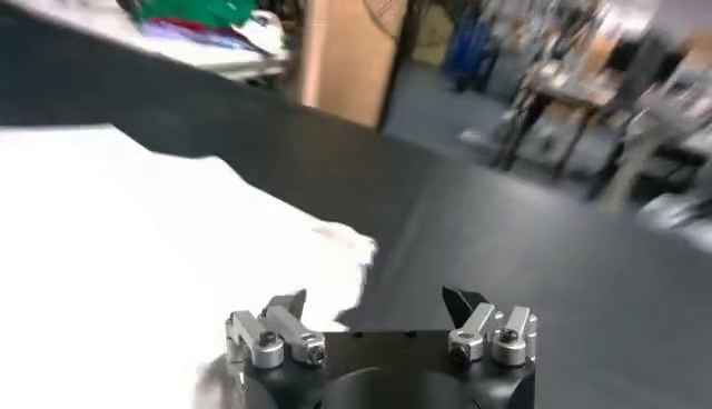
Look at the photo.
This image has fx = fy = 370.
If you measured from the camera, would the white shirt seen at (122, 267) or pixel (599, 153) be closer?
the white shirt seen at (122, 267)
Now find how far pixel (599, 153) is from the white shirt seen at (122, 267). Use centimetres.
393.8 cm
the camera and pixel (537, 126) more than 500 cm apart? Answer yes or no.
no
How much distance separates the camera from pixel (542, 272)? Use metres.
0.335 m
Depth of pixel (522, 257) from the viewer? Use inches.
13.7 in
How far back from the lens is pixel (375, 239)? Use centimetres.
32.5 cm
